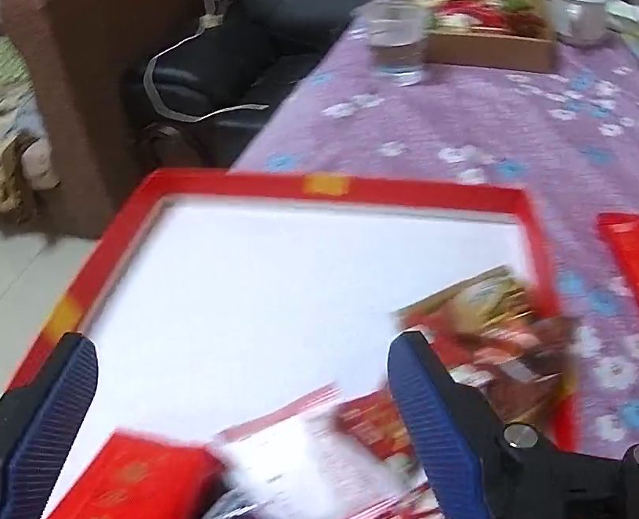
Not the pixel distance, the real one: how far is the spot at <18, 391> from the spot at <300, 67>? 1.46 metres or so.
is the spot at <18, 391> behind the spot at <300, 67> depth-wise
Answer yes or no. No.
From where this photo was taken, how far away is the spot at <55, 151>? It's roughly 1.28 metres from the lens.
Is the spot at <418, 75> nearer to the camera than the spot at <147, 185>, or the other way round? the spot at <147, 185>
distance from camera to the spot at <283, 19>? The spot at <283, 19> sits about 1.45 metres away.
